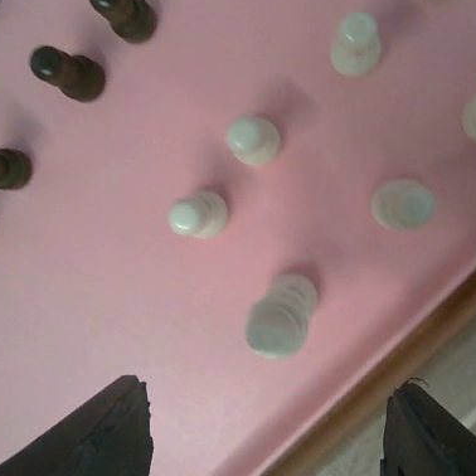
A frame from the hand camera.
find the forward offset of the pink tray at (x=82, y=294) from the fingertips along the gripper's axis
0.084 meters.
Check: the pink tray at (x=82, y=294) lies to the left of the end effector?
Yes.
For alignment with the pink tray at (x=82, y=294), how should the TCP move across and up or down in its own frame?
0.072 meters to the left, then 0.029 meters down.
